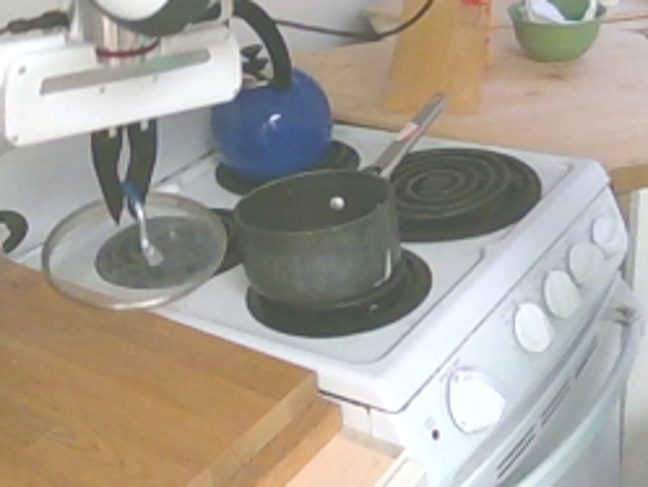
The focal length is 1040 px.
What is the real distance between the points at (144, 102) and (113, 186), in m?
0.080
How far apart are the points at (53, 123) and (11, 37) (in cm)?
7.4
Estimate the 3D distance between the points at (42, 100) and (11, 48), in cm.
4.6
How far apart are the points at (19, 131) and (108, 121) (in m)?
0.071
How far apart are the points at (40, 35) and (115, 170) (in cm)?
13.6
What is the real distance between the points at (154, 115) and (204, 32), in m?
0.084
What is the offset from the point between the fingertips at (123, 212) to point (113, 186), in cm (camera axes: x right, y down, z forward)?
-0.3, -2.3, -3.1
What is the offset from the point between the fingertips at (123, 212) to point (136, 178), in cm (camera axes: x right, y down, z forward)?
1.5, -3.0, -2.2
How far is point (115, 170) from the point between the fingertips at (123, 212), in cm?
5.1
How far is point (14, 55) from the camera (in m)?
0.772
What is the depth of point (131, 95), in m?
0.833
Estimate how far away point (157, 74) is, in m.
0.837
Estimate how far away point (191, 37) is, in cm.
82.7
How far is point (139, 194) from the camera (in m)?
0.888
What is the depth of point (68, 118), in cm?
81.4
